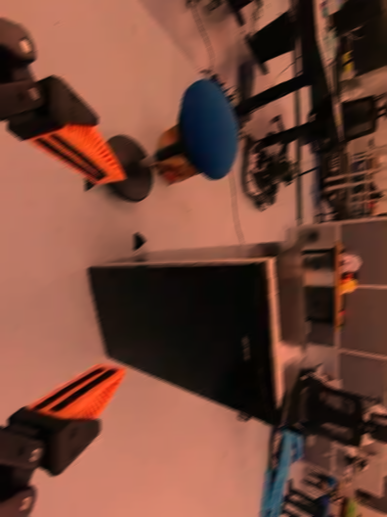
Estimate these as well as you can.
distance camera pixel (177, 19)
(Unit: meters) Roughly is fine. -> 1.6
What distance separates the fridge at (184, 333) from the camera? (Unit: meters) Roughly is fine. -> 0.7
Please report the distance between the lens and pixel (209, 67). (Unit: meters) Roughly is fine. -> 2.0
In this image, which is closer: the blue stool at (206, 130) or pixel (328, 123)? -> blue stool at (206, 130)
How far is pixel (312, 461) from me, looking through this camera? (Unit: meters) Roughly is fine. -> 3.2
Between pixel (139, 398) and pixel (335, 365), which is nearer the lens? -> pixel (139, 398)
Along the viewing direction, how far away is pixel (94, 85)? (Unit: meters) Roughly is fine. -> 1.1
